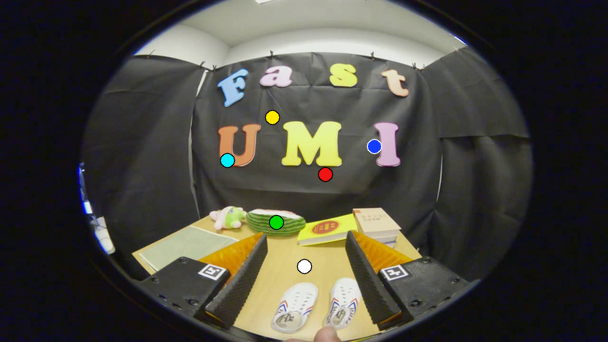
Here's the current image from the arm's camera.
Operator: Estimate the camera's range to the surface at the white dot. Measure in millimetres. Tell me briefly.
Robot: Maybe 458mm.
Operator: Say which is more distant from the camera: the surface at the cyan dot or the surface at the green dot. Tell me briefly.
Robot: The surface at the cyan dot lies farther out.
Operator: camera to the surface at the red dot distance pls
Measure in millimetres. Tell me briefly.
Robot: About 863mm from the camera.
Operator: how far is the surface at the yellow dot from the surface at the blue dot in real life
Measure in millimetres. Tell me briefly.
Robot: approx 637mm
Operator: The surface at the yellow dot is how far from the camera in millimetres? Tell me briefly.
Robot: It's 862mm away.
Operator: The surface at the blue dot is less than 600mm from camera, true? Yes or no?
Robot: No
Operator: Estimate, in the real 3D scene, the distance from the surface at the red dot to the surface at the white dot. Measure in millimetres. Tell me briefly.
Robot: Around 568mm.
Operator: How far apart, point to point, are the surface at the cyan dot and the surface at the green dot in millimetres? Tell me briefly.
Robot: Best guess: 583mm.
